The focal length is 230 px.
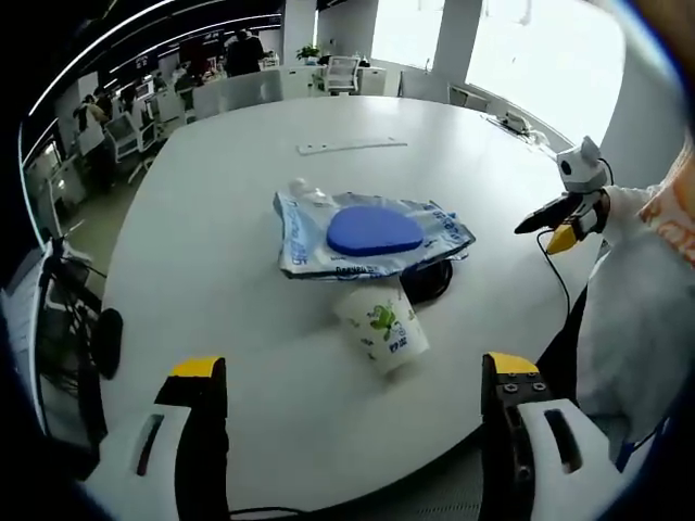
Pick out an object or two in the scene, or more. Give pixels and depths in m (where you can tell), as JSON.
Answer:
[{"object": "big white table", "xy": [217, 185], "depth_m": 0.388}, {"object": "long white strip", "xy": [353, 143], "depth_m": 0.529}, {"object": "white paper cup", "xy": [382, 326], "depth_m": 0.191}, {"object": "clear plastic bag", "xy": [308, 241]}, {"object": "white sleeve", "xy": [635, 315]}, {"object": "clear bottle", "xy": [307, 195]}]

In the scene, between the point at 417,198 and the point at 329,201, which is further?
the point at 417,198

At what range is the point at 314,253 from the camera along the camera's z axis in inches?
8.15

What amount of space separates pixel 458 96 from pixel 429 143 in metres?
1.954

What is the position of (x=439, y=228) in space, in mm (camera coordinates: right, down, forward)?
(103, -36, 264)

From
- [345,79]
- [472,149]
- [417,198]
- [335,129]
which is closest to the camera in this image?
[417,198]

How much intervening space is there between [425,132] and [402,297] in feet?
2.156

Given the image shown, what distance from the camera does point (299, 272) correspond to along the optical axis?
185mm

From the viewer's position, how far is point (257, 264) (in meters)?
0.284

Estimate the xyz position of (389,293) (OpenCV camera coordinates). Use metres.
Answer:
(0.032, 0.032, 0.208)

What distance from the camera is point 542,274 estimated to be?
0.324 metres

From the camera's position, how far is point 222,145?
50.4 centimetres

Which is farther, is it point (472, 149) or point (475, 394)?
point (472, 149)

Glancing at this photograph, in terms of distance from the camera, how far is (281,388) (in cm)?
19.5

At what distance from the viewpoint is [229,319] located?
23.2cm

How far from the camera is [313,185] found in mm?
400

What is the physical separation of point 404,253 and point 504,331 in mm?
186

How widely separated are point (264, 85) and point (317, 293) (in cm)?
107.1
